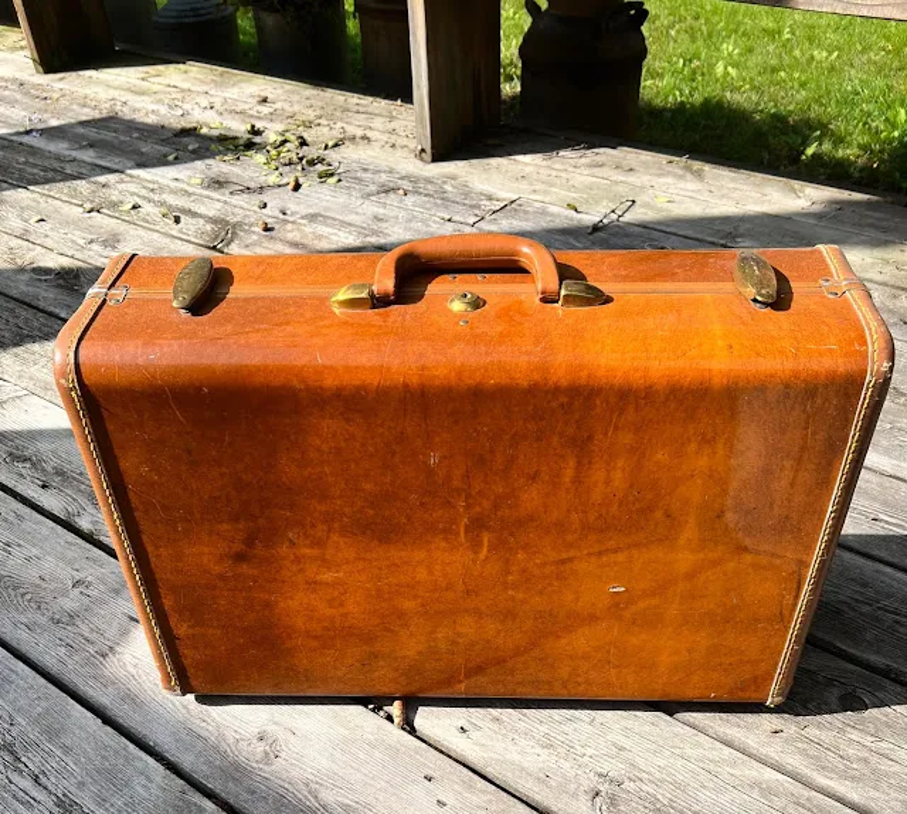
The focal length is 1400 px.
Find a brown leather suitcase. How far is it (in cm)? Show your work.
Position in the image: (475, 463)
Opposite edges: (89, 463), (860, 457)
Size in the image = √((860 − 89)² + (463 − 457)²) = 771 px
Actual size ≈ 57.4 cm
Depth = focal length × actual size / size in the image = 1400 × 57.4 / 771 = 104.2 cm
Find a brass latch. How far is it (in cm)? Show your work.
Position in the image: (193, 284)
Opposite edges: (179, 308), (207, 257)
Size in the image = √((207 − 179)² + (308 − 257)²) = 58 px
Actual size ≈ 4.4 cm
Depth = focal length × actual size / size in the image = 1400 × 4.4 / 58 = 106.2 cm
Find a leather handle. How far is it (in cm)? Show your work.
Position in the image: (468, 260)
Opposite edges: (379, 263), (554, 260)
Size in the image = √((554 − 379)² + (263 − 260)²) = 175 px
Actual size ≈ 13.4 cm
Depth = focal length × actual size / size in the image = 1400 × 13.4 / 175 = 107.2 cm
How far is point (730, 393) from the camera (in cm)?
98.3
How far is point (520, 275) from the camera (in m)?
1.090
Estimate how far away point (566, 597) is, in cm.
109.4
